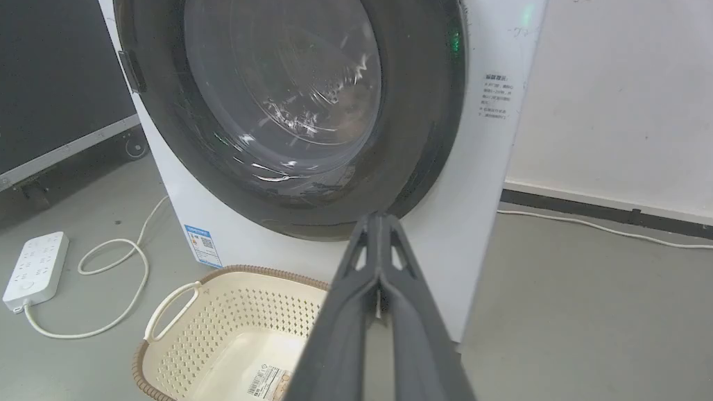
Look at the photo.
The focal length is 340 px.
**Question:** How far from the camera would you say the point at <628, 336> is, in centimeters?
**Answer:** 62.5 cm

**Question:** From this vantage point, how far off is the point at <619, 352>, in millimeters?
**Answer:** 601 mm

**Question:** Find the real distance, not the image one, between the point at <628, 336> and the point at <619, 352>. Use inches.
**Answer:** 2.0 in

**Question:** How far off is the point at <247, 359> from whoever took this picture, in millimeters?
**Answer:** 623 mm

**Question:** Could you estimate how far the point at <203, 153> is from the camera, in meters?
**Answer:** 0.555 m

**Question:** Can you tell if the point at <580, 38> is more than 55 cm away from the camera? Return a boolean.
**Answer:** true

